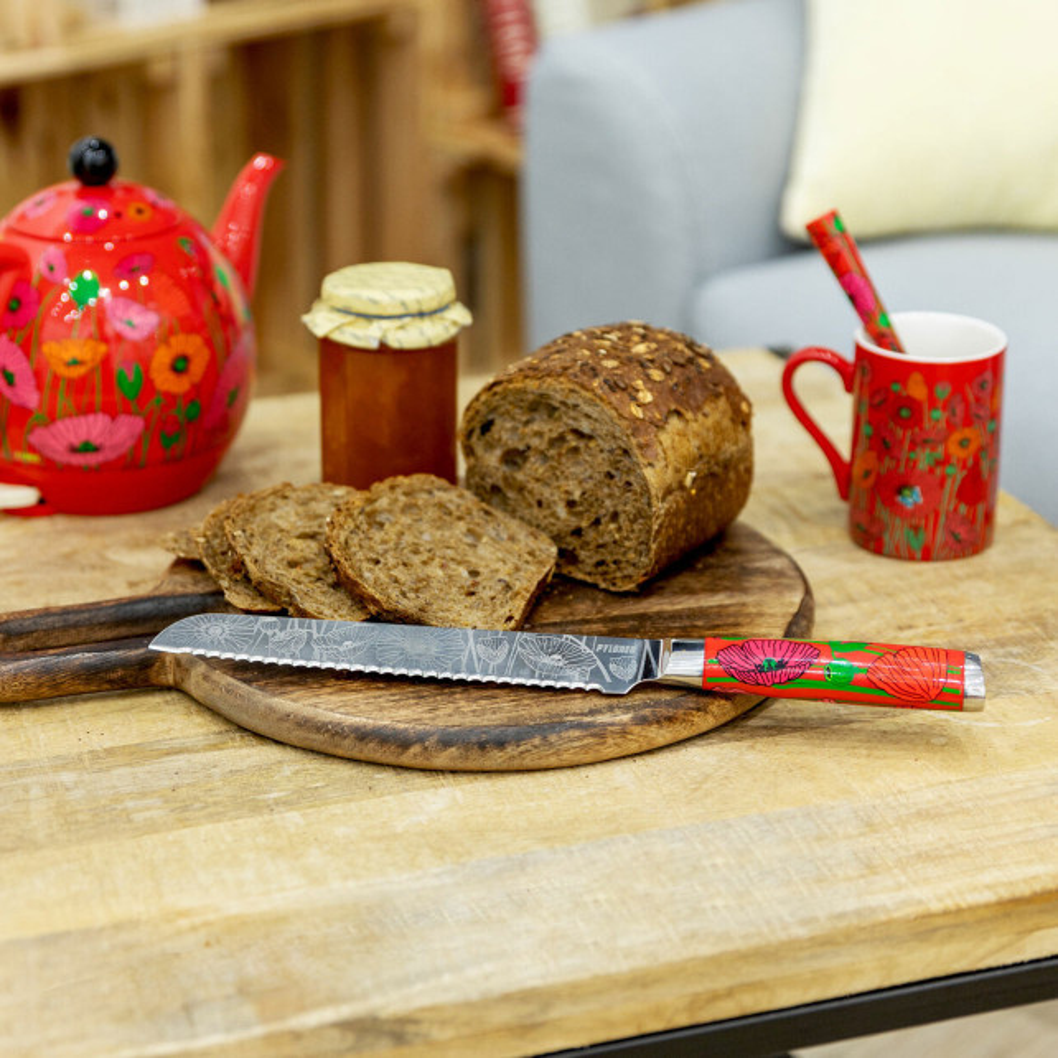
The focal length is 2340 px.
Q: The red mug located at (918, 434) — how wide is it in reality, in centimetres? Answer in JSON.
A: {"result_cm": 8.4}
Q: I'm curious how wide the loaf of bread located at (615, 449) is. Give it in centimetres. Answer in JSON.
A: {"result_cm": 11.6}
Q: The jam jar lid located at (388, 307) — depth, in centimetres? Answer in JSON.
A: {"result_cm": 104.4}
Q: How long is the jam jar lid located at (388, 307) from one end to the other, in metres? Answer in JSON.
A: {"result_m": 0.073}
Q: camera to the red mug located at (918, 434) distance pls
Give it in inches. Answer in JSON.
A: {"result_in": 41.5}
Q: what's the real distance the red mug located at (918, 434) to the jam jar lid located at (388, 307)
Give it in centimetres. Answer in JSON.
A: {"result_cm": 24.5}
